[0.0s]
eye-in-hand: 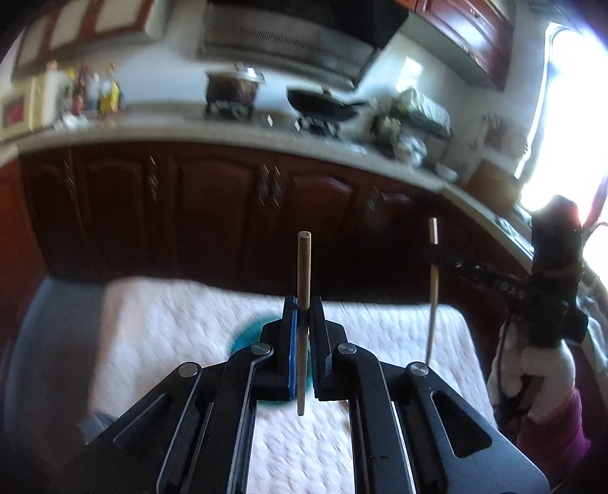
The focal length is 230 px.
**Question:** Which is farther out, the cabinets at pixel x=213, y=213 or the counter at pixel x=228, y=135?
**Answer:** The cabinets is further away.

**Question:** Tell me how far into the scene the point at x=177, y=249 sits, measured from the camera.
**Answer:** I'd say 84.9 centimeters.

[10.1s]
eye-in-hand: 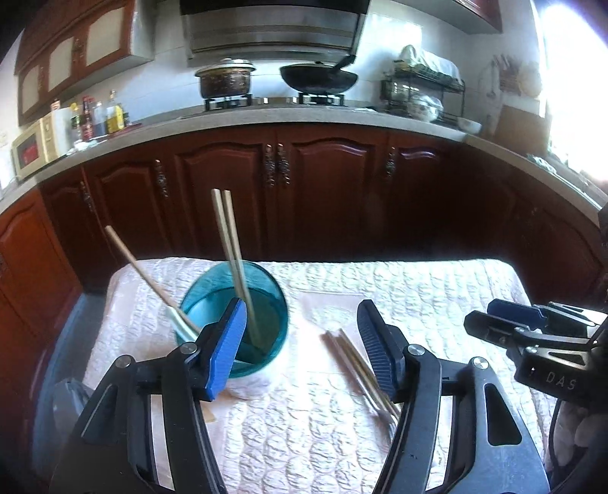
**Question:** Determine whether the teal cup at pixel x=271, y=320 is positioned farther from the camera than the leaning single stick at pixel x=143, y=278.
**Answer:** Yes.

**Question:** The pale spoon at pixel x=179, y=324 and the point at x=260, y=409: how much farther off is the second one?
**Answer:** Something like 4.2 centimeters.

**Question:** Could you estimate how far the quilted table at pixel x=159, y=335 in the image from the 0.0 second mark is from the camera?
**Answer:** Close to 33.8 centimeters.

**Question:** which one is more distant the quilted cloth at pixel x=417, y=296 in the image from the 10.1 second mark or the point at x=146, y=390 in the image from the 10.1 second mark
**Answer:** The quilted cloth at pixel x=417, y=296 in the image from the 10.1 second mark, I'd say.

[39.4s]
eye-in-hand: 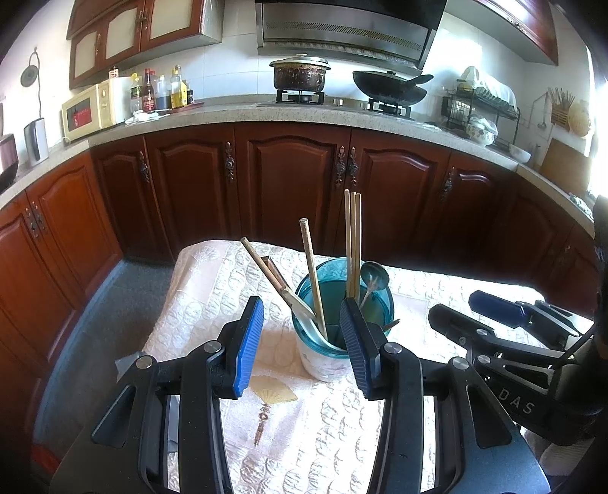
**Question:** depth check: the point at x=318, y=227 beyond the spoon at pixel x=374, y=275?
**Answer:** Yes.

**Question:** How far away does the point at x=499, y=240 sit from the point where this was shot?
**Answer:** About 78.5 centimeters.

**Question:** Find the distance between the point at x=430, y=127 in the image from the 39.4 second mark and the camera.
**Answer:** Depth: 70.0 centimeters.

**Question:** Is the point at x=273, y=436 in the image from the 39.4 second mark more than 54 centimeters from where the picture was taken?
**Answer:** No.

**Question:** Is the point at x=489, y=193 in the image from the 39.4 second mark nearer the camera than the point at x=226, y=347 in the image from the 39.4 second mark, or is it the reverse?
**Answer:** The point at x=226, y=347 in the image from the 39.4 second mark.

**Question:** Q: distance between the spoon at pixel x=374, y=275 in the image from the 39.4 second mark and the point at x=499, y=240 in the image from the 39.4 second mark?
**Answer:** Roughly 96.9 centimeters.

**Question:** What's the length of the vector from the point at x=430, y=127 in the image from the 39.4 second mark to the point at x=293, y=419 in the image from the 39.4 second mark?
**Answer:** They're about 95.8 centimeters apart.

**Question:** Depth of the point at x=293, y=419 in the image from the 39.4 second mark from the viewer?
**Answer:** It's roughly 24.2 centimeters from the lens.

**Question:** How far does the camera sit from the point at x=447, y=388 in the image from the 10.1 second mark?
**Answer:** Approximately 6.1 centimeters.

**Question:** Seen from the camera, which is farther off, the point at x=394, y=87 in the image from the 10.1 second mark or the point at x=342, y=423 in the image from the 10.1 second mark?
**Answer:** the point at x=394, y=87 in the image from the 10.1 second mark

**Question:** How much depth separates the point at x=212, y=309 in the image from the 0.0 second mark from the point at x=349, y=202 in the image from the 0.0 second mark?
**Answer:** The point at x=349, y=202 in the image from the 0.0 second mark sits 50.8 centimeters further back.

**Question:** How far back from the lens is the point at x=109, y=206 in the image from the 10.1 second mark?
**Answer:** 69.7 centimeters.

